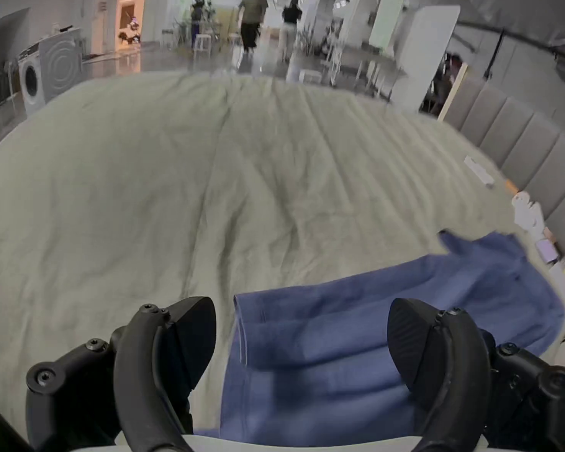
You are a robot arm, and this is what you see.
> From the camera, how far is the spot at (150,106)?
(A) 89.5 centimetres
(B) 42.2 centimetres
(B) 42.2 centimetres
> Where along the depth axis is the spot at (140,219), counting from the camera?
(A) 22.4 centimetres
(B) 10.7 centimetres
(A) 22.4 centimetres
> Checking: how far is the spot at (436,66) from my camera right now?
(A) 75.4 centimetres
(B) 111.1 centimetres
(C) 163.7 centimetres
(C) 163.7 centimetres
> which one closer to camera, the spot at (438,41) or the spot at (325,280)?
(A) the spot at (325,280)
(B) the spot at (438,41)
(A) the spot at (325,280)
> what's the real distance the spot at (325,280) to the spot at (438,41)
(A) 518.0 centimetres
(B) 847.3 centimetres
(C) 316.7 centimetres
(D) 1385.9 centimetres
(C) 316.7 centimetres
